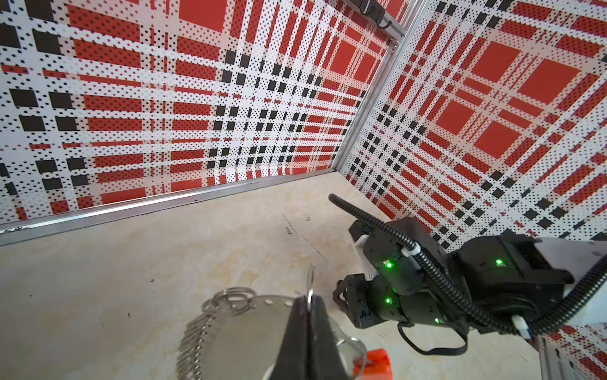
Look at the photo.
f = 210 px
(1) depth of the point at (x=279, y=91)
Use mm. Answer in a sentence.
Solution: The camera sees the point at (x=279, y=91) at a depth of 520 millimetres.
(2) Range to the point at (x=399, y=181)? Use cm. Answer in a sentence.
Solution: The range from the camera to the point at (x=399, y=181) is 74.8 centimetres.
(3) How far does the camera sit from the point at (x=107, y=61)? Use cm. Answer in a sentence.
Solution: The point at (x=107, y=61) appears at a camera distance of 29.8 centimetres.
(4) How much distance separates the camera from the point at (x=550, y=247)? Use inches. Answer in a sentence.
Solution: From where the picture was taken, the point at (x=550, y=247) is about 8.5 inches away.
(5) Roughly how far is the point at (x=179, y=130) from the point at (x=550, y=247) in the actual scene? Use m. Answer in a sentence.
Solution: The direct distance between the point at (x=179, y=130) and the point at (x=550, y=247) works out to 0.567 metres.
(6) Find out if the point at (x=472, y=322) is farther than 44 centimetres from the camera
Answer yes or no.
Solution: no
